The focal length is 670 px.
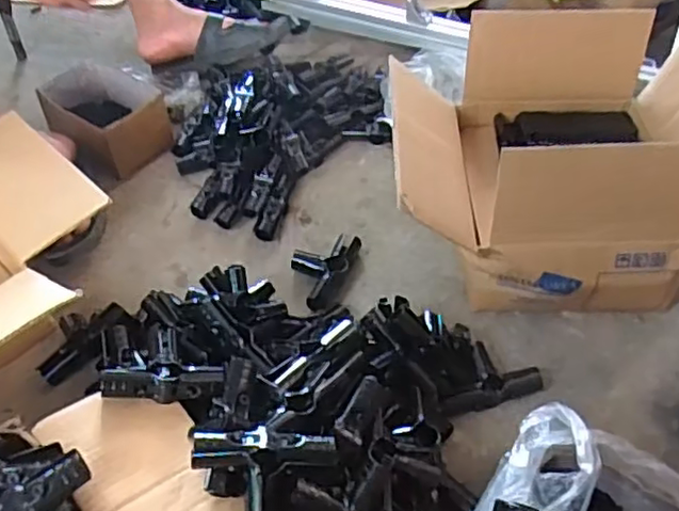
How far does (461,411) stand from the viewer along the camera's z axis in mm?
848

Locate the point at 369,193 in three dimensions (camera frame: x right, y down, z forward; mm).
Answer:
(50, -104, 1142)

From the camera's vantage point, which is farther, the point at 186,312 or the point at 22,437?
the point at 186,312

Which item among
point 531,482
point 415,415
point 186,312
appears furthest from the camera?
point 186,312

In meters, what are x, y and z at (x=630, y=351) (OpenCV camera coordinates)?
(0.397, 0.131, 0.927)

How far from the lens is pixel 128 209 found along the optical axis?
1.095m

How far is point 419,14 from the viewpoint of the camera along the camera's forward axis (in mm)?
1218

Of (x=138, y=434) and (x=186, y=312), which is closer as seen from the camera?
(x=138, y=434)

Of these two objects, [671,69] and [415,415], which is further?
[671,69]

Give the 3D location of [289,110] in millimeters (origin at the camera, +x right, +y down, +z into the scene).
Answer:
(-90, -259, 1210)

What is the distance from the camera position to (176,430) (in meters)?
0.697

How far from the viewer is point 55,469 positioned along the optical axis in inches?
24.00

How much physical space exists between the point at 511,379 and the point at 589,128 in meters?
0.500

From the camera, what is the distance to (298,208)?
1.112m

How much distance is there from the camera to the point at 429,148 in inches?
35.30

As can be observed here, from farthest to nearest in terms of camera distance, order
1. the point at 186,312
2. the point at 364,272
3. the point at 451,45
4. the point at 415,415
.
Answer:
the point at 451,45, the point at 364,272, the point at 186,312, the point at 415,415

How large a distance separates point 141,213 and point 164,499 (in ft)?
1.869

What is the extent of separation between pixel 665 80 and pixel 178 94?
2.765ft

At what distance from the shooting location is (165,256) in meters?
1.043

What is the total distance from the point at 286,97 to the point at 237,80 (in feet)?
0.423

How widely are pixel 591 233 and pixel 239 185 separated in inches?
21.12

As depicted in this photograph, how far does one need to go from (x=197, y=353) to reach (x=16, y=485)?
249 mm

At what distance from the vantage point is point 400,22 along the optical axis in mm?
1269
